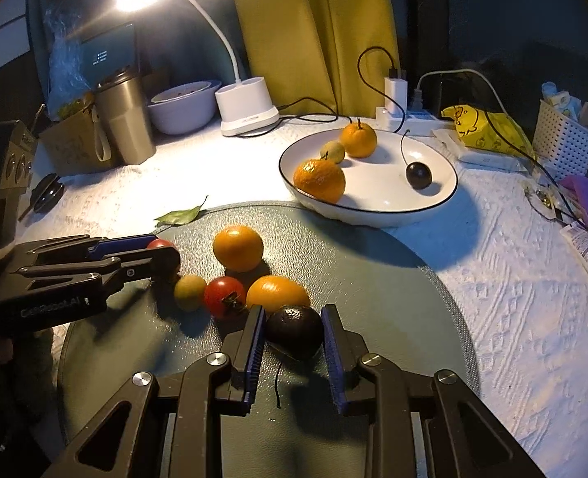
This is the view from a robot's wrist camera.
> Identify whichever of the dark cherry at (419, 174) and the mat at (378, 305) lies farther from the camera.
(A) the dark cherry (B) the mat
(A)
> Kindly provide the distance between the metal tumbler at (126, 116) and the mat at (378, 305).
(A) 247 mm (B) 148 mm (C) 410 mm
(C)
> The yellow bag at (489, 130) and the small red tomato at (224, 297): distance?
(A) 352 mm (B) 74 mm (C) 162 mm (D) 768 mm
(A)
> What is the distance between the bowl at (181, 106) and the small yellow-green fruit at (189, 292), measured point to point?
(A) 348 mm (B) 204 mm
(A)
> Depth estimate for the small red tomato at (224, 297), please.
(A) 139 mm (B) 264 mm
(A)
> I need to know if the yellow bag at (489, 130) is closer than 600 mm to the camera.
(A) Yes (B) No
(A)
> Let me know the depth of the metal tumbler at (126, 116).
(A) 157 mm (B) 290 mm
(B)
